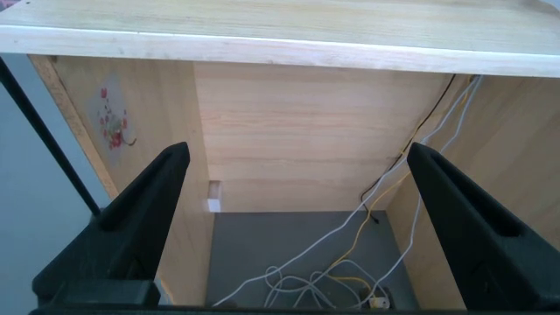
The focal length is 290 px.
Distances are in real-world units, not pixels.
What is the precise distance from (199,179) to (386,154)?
0.618 meters

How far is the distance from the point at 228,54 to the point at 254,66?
1.662ft

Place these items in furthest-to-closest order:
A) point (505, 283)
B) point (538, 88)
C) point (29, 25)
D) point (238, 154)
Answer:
point (238, 154), point (538, 88), point (29, 25), point (505, 283)

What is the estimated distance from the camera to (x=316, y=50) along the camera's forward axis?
21.9cm

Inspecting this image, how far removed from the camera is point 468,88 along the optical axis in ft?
2.445

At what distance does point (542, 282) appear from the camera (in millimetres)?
70

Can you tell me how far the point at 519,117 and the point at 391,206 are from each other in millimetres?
602

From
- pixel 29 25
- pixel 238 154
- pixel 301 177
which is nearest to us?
pixel 29 25

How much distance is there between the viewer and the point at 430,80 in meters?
0.776

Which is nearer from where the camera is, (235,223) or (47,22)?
(47,22)

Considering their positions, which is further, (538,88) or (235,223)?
(235,223)

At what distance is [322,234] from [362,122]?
1.599 feet

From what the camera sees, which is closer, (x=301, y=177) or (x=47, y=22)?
(x=47, y=22)

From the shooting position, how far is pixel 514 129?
0.652m

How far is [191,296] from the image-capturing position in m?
0.757

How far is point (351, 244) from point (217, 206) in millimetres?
532

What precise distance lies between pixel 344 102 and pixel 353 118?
0.069 metres

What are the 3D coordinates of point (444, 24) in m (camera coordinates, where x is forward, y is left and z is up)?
(0.238, -0.142, 0.119)

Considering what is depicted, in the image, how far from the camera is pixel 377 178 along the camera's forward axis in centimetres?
106.9

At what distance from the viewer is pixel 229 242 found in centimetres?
107.4

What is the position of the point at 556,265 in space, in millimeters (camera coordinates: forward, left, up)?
(74, -73, -26)

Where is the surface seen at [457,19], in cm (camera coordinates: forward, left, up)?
(24.3, -15.6, 12.5)

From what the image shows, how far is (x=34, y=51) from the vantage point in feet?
0.680
